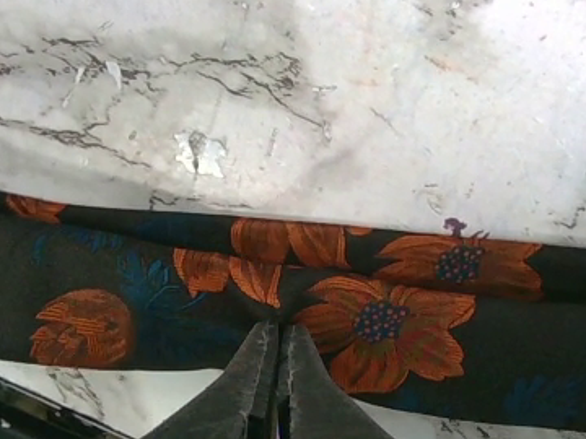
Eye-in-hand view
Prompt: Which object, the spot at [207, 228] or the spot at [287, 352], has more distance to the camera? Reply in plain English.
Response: Probably the spot at [207, 228].

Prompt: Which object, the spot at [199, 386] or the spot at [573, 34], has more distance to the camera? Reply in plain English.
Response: Probably the spot at [199, 386].

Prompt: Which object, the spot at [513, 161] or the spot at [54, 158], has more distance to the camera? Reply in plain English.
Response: Probably the spot at [54, 158].

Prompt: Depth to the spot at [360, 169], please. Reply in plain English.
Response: It's 15.6 cm away.

